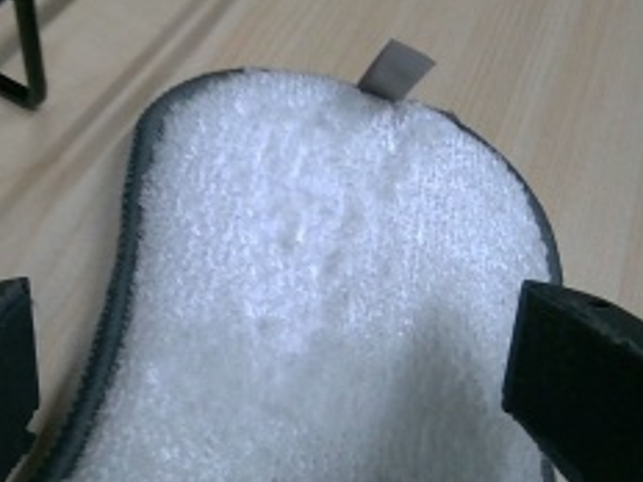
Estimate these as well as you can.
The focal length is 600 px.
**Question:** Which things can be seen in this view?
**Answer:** The view contains a fluffy pale pad with a dark border and a grey tab, a wood-grained surface, part of a thin black rod or frame, and two black gripper fingers.

**Question:** Which has the lower depth value, the small white tag at 397,70 or the point at 480,347? Use a full sentence.
**Answer:** Of the small white tag at 397,70 and the point at 480,347, the one in front from the camera's view is the point at 480,347.

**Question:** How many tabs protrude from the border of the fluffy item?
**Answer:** One tab protrudes from its border.

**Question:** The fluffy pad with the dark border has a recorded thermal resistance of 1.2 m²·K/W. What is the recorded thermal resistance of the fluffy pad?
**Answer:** The recorded thermal resistance of the fluffy pad is 1.2 m²·K/W.

**Question:** What is the depth value of the point at 325,328? Use a full sentence.
**Answer:** Relative to the camera, the point at 325,328 sits at a depth of 12.2 cm.

**Question:** Between the point at 259,267 and the point at 544,92, which is nearer the lens? Use a full sentence.
**Answer:** Between the point at 544,92 and the point at 259,267, the lens is nearest to the point at 259,267.

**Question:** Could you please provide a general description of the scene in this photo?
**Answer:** A fluffy white pad with a dark trimmed edge and a small grey tab lies on a light surface with a wood grain. Two black gripper fingers appear at the left and right edges of the view. Part of a thin black frame or rod is visible in the upper left corner.

